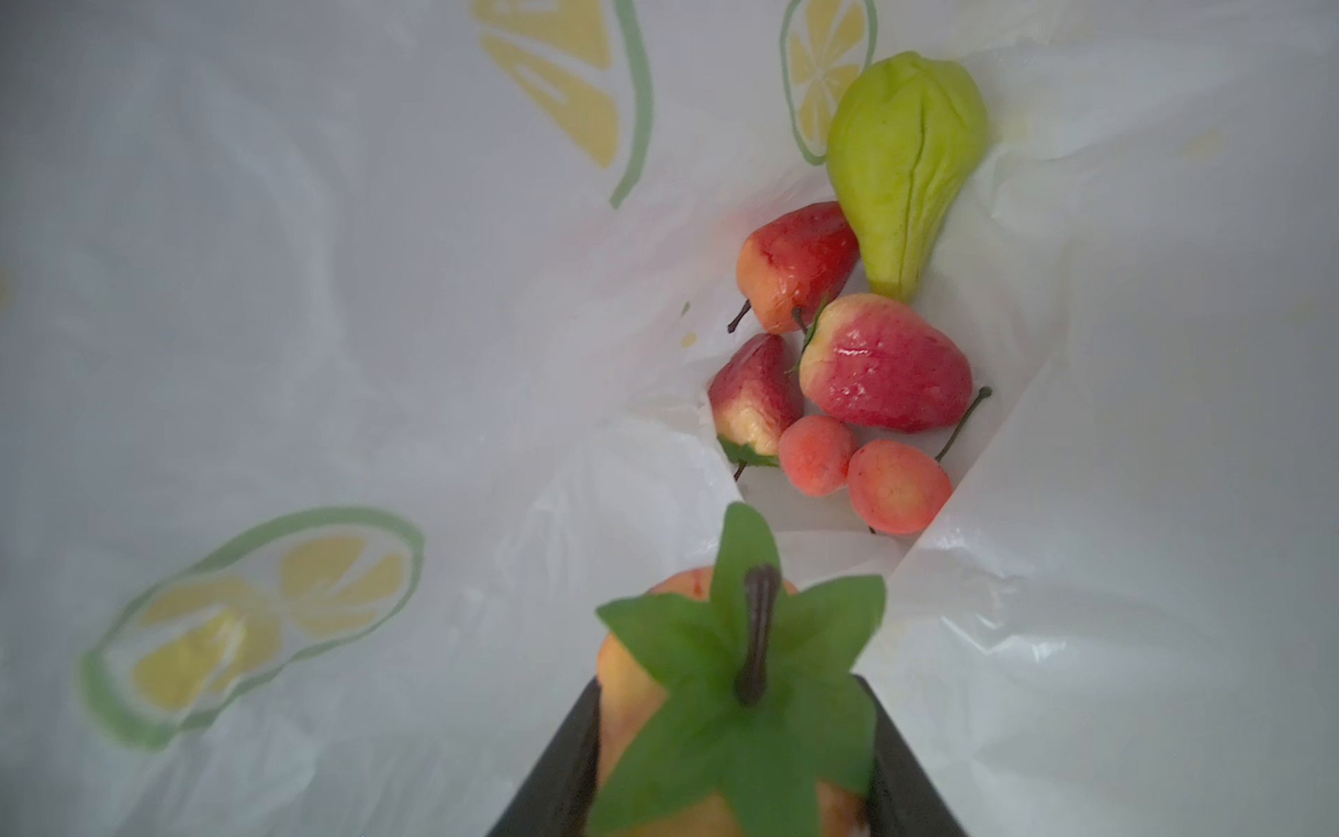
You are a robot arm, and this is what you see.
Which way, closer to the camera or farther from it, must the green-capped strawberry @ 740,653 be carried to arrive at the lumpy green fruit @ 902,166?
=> Farther
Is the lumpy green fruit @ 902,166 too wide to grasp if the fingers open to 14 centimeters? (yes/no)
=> No
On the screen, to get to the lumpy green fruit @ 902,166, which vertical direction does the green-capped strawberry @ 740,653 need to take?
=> Up
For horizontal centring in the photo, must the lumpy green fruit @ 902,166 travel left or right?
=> Left
